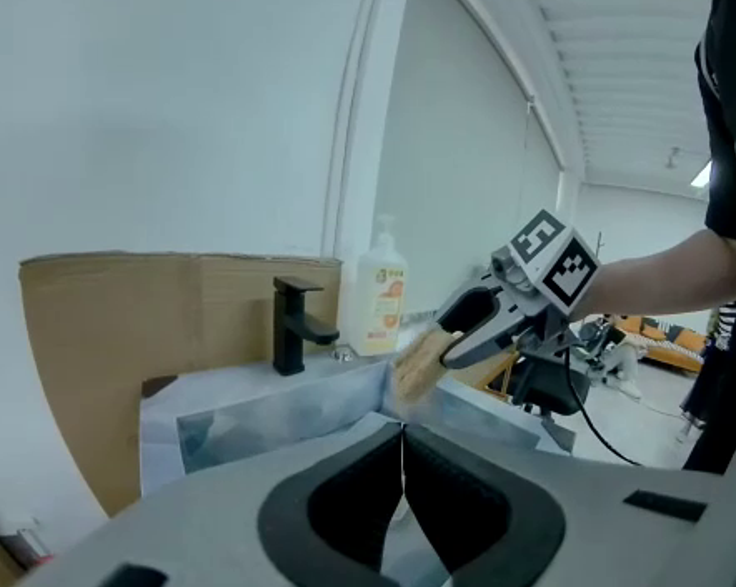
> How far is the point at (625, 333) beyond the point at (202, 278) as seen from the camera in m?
Around 1.043 metres.
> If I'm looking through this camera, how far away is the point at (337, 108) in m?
Around 0.523 metres.
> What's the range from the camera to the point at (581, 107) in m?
Around 1.742 metres.
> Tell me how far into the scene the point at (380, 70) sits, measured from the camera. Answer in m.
Around 0.535 metres.
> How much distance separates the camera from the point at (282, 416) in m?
Around 0.390 metres.
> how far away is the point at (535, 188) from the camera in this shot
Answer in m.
Around 2.000 metres.
